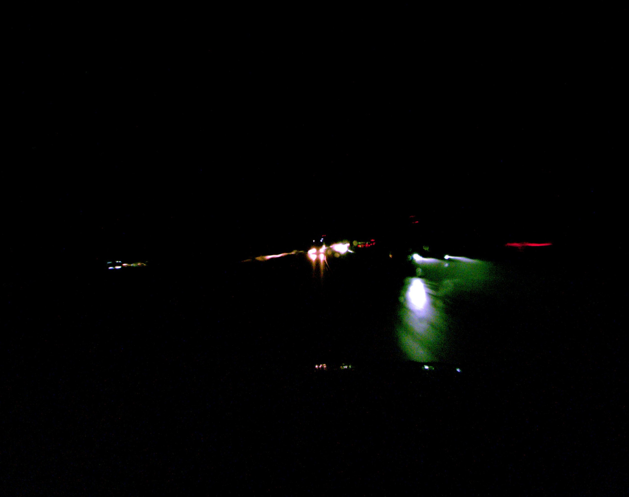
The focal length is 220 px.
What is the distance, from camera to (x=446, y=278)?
10990 mm

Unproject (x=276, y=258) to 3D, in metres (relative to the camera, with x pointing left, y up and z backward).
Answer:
(6.15, -1.24, -34.88)

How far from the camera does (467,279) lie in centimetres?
1077

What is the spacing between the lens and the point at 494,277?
1111 cm

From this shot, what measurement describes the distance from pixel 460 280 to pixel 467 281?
0.25 metres

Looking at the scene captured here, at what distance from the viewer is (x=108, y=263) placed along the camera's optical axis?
968 inches

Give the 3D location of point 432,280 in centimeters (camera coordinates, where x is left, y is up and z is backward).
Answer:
(-569, -143, -1076)

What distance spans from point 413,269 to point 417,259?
0.73 metres

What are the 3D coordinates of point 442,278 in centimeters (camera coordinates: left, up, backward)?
(-622, -137, -1089)

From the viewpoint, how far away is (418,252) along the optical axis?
15.5 m

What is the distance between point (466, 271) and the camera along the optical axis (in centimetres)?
1429

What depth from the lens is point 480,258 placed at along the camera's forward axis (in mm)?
13280

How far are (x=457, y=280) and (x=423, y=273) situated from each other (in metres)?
2.84

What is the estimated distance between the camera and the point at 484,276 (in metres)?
11.3

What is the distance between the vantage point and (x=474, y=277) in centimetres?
1147
